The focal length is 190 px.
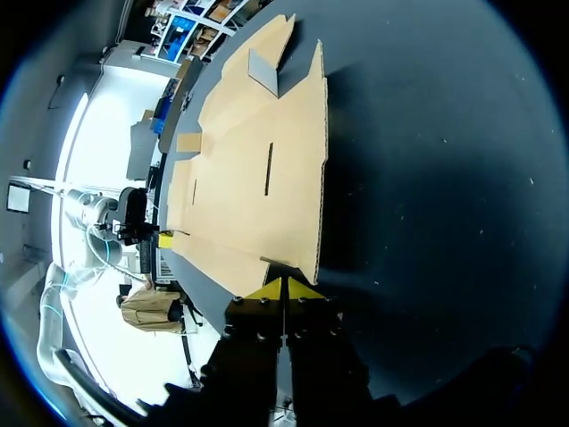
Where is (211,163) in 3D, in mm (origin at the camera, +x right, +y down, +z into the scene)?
(-101, -69, 238)

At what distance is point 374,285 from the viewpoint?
7.8cm

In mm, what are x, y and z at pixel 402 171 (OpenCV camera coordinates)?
(55, -20, 74)

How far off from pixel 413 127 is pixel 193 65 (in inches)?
99.08

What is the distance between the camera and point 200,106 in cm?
38.5

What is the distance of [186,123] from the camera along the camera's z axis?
1.588ft

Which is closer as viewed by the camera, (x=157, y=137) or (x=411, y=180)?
(x=411, y=180)

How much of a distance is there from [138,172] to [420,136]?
322.6 centimetres

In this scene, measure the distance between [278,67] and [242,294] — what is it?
0.22 metres

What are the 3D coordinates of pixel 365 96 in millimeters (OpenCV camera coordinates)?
(48, -70, 88)

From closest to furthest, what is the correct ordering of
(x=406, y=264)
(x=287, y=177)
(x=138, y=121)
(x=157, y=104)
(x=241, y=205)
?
(x=406, y=264), (x=287, y=177), (x=241, y=205), (x=157, y=104), (x=138, y=121)

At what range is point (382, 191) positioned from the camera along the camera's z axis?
0.264 ft

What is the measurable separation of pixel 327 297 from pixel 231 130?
204 mm

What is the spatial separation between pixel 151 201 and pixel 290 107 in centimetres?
142.3

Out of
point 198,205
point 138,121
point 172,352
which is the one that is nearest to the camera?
point 198,205

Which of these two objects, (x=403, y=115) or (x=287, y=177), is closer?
(x=403, y=115)

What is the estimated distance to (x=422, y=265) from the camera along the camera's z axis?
6.3cm

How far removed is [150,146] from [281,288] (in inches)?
125.06

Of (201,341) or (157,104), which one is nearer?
(157,104)

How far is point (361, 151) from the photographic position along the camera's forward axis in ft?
0.30

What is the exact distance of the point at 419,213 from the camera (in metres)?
0.07

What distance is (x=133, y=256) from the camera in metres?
2.31

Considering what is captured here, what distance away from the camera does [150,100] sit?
2.26 metres
